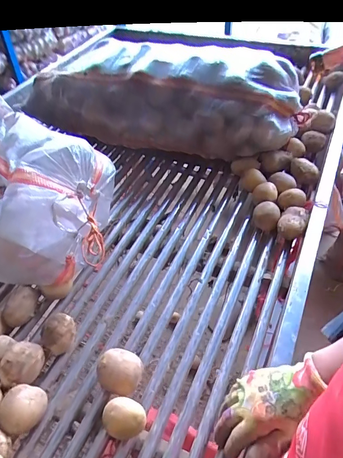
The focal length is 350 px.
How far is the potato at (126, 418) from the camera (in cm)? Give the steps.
Edge pixels: (101, 418), (146, 418)
Real size ≈ 6.0 cm
Size in pixels = 146 - 101 = 45 px
Depth = focal length × real size / size in pixels = 350 × 6.0 / 45 = 46.7 cm
